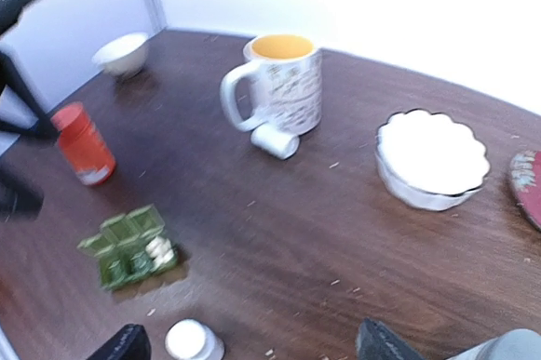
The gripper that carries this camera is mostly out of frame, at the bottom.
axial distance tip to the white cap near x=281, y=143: 0.301 m.
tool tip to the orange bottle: 0.356 m.
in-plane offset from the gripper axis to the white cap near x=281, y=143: Right: 0.039 m, then down: 0.033 m.
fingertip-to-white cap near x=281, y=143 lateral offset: Right: 0.039 m.
